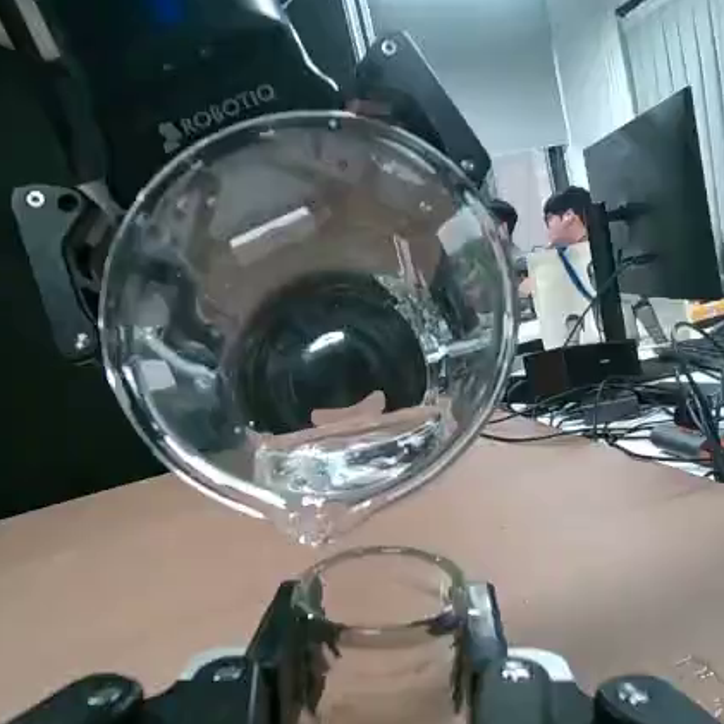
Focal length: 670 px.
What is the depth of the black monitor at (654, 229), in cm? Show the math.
Physical size ~ 31.9 cm
Endpoints: (636, 117), (666, 299)
Size in pixels = sqrt((666 - 636)**2 + (299 - 117)**2) = 184 px
Distance from the camera = focal length * physical size / size in pixels = 670 * 31.9 / 184 = 116.2 cm
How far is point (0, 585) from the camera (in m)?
0.851
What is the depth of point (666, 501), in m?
0.661
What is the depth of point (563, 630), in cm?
47.6
